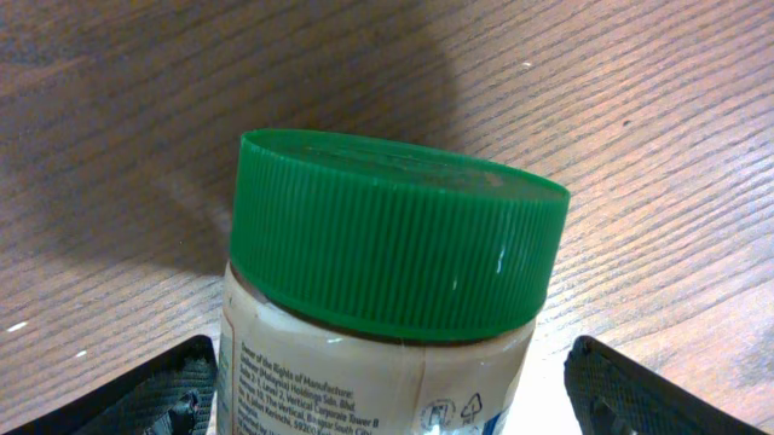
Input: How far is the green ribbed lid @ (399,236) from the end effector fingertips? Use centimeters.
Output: approx. 4.9 centimeters
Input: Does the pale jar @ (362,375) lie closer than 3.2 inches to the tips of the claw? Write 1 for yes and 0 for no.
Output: 1
